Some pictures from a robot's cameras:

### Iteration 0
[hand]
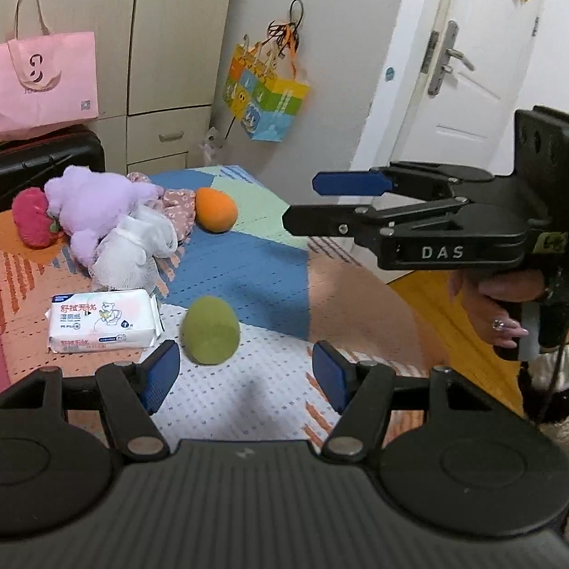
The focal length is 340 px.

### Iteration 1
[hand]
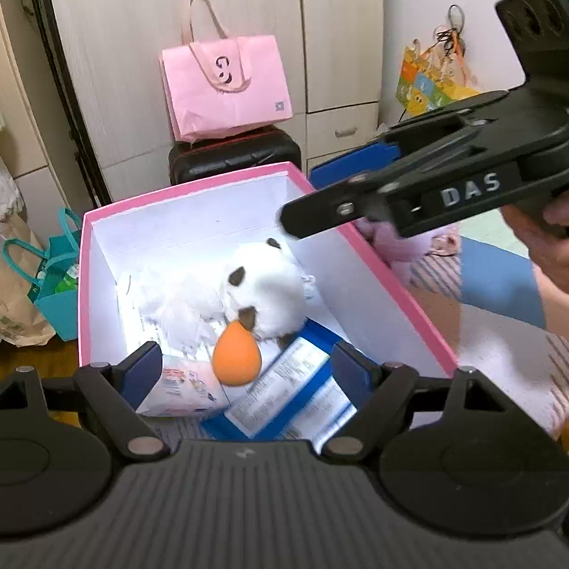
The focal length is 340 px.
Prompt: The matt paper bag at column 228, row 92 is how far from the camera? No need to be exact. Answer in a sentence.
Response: The matt paper bag at column 228, row 92 is at a depth of 0.81 m.

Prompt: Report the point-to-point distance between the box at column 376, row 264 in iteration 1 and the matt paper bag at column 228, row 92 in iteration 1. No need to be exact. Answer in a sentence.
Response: The box at column 376, row 264 in iteration 1 and the matt paper bag at column 228, row 92 in iteration 1 sit about 0.76 m from each other.

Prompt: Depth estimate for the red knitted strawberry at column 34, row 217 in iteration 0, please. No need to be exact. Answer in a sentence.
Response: The estimated depth of the red knitted strawberry at column 34, row 217 in iteration 0 from the camera is 0.28 m.

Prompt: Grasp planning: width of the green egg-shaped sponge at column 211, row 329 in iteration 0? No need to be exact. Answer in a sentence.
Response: Edge to edge, the green egg-shaped sponge at column 211, row 329 in iteration 0 spans 0.04 m.

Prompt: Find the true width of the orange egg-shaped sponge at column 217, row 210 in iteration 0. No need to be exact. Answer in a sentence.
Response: The real-world width of the orange egg-shaped sponge at column 217, row 210 in iteration 0 is close to 0.04 m.

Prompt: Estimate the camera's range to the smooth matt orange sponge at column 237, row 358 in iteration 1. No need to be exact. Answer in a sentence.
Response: The smooth matt orange sponge at column 237, row 358 in iteration 1 has a depth from the camera of 0.26 m.

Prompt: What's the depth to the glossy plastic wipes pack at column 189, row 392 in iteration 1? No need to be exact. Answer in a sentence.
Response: The glossy plastic wipes pack at column 189, row 392 in iteration 1 has a depth from the camera of 0.23 m.

